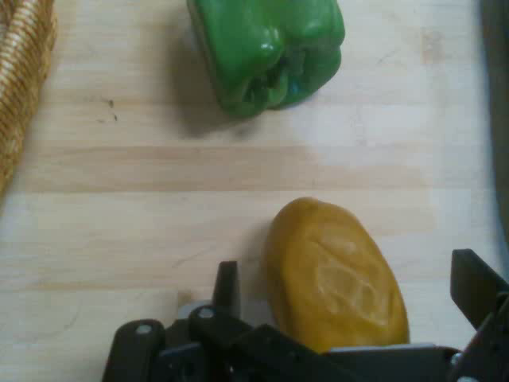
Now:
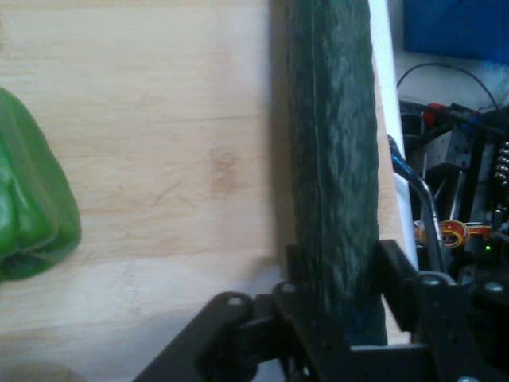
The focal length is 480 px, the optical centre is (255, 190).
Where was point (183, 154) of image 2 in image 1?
[399, 30]
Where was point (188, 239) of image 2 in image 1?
[403, 93]
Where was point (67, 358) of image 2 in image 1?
[312, 169]
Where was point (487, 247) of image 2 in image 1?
out of view
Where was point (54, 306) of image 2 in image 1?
[302, 132]
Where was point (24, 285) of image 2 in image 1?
[281, 114]
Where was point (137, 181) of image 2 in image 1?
[364, 47]
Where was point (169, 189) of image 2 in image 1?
[388, 54]
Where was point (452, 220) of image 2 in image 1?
out of view
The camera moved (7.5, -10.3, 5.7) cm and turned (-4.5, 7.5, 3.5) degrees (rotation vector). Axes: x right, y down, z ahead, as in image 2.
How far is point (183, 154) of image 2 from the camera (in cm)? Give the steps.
Same point in image 1: (399, 30)
Lens distortion: small
With the camera's turn undone = (399, 30) rotated by (4.5, -7.5, -3.5) degrees = (325, -14)
Disparity in y = -14 - 154 = -168 px
Pixels from centre = -14 - 190 = -204 px
Depth = (focal length * move down - pixels from centre * move ahead) / disparity = (480 * (-10.3) - (-204) * 5.7) / (-168) = (-4944 - (-1162.8)) / (-168) = -3781.2 / (-168) = 22.5 cm
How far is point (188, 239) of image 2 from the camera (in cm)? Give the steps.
Same point in image 1: (403, 93)
Lens distortion: small
With the camera's turn undone = (403, 93) rotated by (4.5, -7.5, -3.5) degrees = (332, 50)
Disparity in y = 50 - 239 = -189 px
Pixels from centre = 50 - 190 = -140 px
Depth = (focal length * move down - pixels from centre * move ahead) / disparity = (480 * (-10.3) - (-140) * 5.7) / (-189) = (-4944 - (-798)) / (-189) = -4146 / (-189) = 21.9 cm
